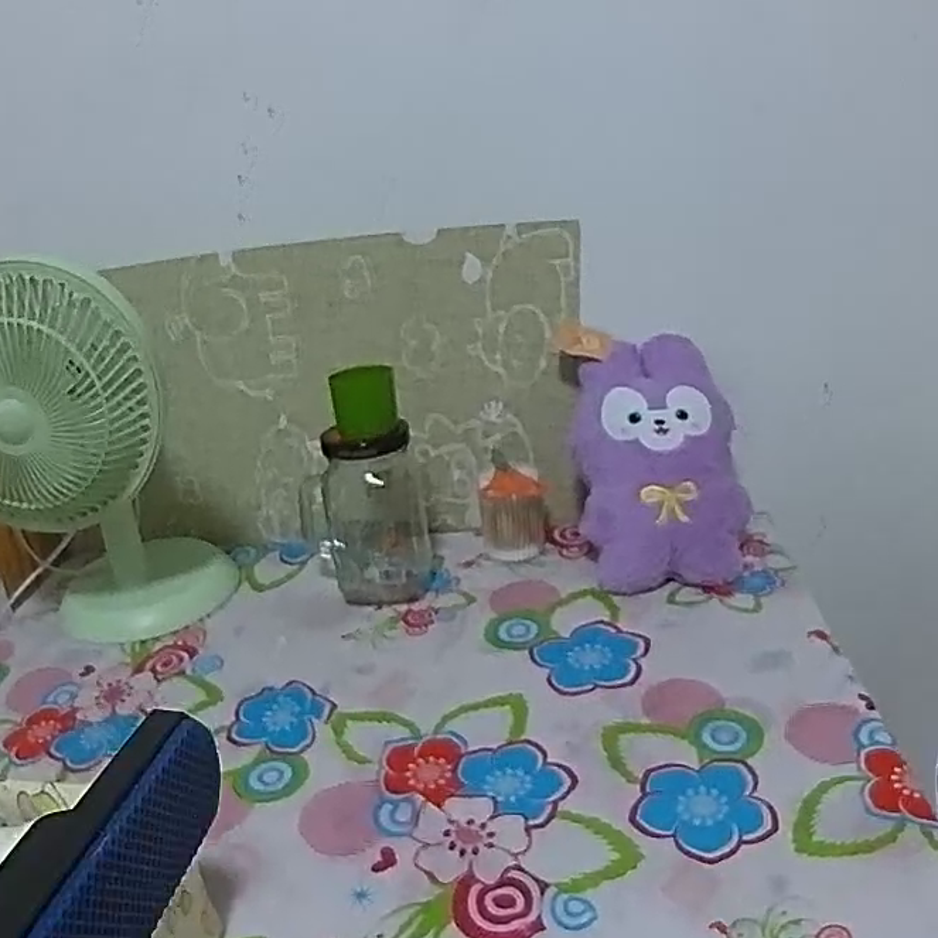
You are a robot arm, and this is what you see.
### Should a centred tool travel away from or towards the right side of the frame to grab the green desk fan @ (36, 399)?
away from

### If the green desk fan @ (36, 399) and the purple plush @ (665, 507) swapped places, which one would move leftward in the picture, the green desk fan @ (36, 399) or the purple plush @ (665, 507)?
the purple plush

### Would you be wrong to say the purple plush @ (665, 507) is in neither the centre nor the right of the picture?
yes

